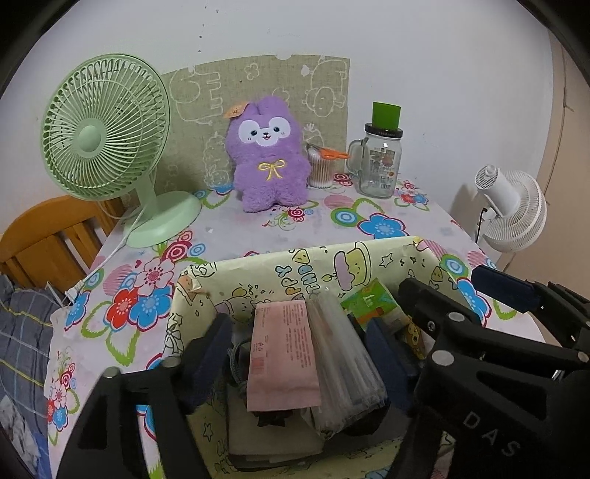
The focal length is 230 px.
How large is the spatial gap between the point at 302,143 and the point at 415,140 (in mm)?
305

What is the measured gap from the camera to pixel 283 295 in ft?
0.586

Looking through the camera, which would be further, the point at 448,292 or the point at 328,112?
the point at 328,112

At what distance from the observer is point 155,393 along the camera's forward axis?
0.175 feet

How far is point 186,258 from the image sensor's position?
1.008 feet

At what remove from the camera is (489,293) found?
0.115m

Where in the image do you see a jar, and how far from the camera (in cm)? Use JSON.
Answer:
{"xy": [380, 162], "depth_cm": 37.2}

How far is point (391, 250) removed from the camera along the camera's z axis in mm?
174

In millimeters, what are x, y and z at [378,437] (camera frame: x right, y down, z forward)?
(66, 147, 133)

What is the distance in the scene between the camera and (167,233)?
0.338 metres

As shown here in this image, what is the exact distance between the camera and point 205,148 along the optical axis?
1.364 feet

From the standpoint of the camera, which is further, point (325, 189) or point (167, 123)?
point (325, 189)

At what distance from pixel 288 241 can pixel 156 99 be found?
275 mm

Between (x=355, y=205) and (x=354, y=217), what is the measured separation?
0.132ft

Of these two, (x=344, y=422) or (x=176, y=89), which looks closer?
(x=344, y=422)

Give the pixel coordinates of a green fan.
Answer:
(107, 136)

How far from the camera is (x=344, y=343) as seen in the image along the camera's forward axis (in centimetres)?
13.1

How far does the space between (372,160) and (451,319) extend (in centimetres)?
37.6

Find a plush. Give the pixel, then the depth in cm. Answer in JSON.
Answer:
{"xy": [271, 158], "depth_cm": 34.7}

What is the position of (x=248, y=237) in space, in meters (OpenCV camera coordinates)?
(-0.074, -0.030, 0.336)
